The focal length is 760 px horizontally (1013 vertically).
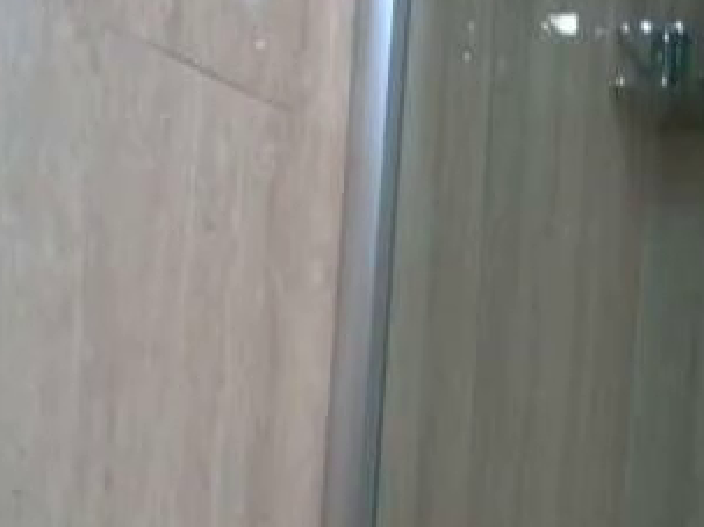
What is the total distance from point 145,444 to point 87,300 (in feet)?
0.286

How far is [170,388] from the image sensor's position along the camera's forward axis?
1.847 ft

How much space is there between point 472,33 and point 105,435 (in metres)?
0.449

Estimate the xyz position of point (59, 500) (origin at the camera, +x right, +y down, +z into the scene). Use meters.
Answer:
(-0.188, 0.115, 0.496)

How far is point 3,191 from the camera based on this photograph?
47.9 cm

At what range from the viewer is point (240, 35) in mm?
626

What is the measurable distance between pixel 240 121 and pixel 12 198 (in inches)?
7.51

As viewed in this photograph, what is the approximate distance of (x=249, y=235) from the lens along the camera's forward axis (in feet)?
2.052

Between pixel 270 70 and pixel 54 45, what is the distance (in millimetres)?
187

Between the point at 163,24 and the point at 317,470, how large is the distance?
30.2 cm

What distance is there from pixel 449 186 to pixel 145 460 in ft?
1.161

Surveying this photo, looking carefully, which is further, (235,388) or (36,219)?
(235,388)

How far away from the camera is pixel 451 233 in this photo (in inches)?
28.74

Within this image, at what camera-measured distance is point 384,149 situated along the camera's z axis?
718mm

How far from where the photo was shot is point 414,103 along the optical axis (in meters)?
0.732

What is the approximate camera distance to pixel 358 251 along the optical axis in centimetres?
70.3

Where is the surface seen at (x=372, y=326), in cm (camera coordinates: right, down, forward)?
(2.1, 4.3, 68.9)

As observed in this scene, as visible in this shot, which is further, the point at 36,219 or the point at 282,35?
the point at 282,35

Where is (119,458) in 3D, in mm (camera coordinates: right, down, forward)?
(-159, 102, 530)

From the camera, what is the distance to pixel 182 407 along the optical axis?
56.9 centimetres
